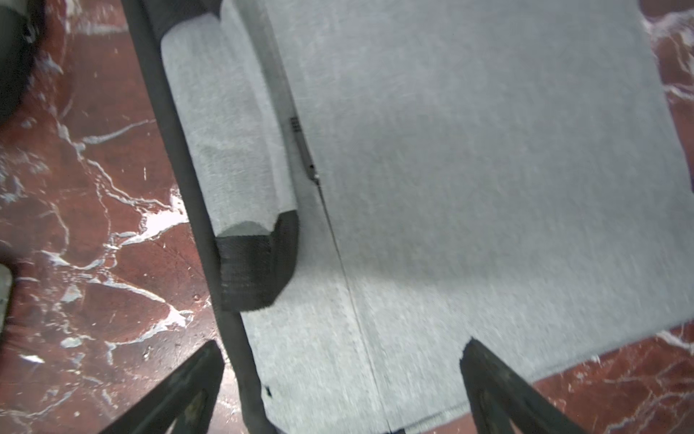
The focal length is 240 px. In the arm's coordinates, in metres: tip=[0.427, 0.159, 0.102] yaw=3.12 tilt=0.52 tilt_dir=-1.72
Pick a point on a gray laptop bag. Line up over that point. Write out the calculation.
Gray laptop bag: pixel (488, 150)
Where the gripper would land: (337, 310)
Error right in the picture: about 0.092 m
Error up in the picture: about 0.091 m
Picture right, in the arm's axes = (cos(yaw), sin(yaw)) = (cos(3.12), sin(3.12)) = (-1.000, 0.022)
Picture up, in the arm's axes = (-sin(yaw), cos(yaw)) = (-0.022, -1.000)
Move = error right * picture right + error up * picture up = 0.092 * (-1.000, 0.022) + 0.091 * (-0.022, -1.000) = (-0.094, -0.089) m
Goal = tip + move = (0.427, 0.159) + (-0.094, -0.089) = (0.333, 0.070) m
Length of the move = sqrt((-0.094)^2 + (-0.089)^2) = 0.129 m
Lined up to begin with (within 0.02 m)? 0.129 >= 0.02, so no
